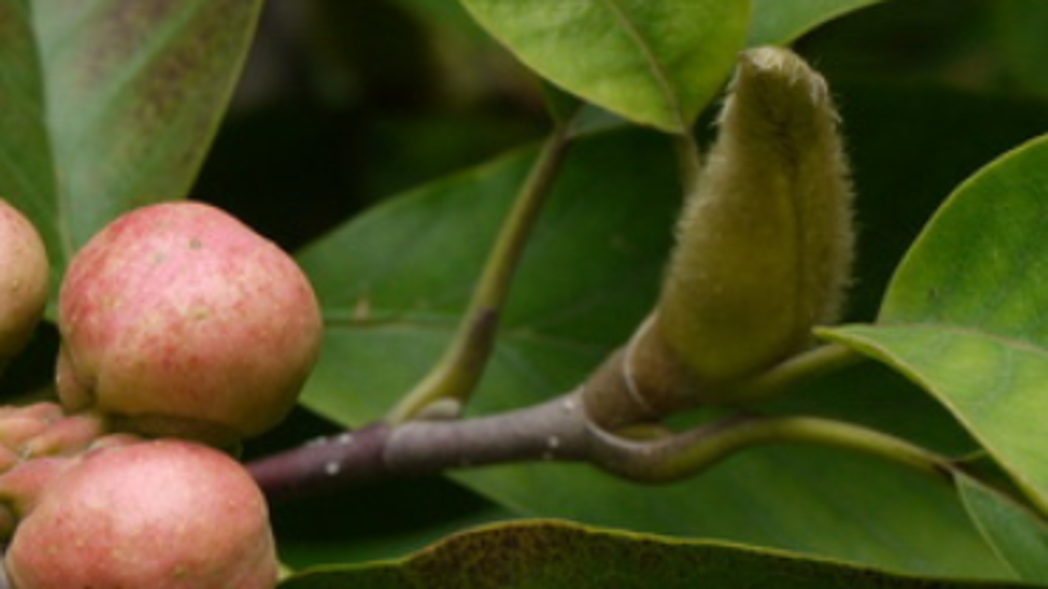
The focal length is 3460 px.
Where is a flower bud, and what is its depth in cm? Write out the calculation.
Position in the image: (743, 250)
Opposite edges: (655, 417), (822, 80)
Size in the image = √((822 - 655)² + (417 - 80)²) = 376 px
Real size ≈ 2.2 cm
Distance from the camera = focal length · real size / size in the image = 3460 · 2.2 / 376 = 20.2 cm
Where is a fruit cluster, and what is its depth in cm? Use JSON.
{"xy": [41, 468], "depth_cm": 20.6}
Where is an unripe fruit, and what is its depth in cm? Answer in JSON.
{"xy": [145, 562], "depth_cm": 19.5}
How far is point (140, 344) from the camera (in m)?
0.202
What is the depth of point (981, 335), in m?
0.197
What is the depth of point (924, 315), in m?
0.200
